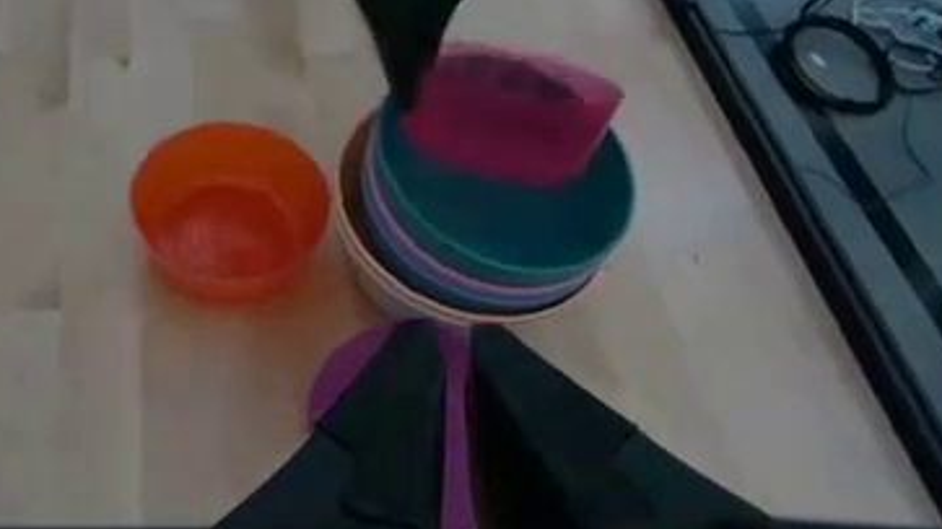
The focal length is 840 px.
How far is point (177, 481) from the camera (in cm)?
44.7
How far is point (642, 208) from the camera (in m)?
0.625
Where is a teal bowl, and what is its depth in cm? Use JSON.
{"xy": [525, 211], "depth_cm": 47.8}
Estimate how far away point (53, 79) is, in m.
0.597
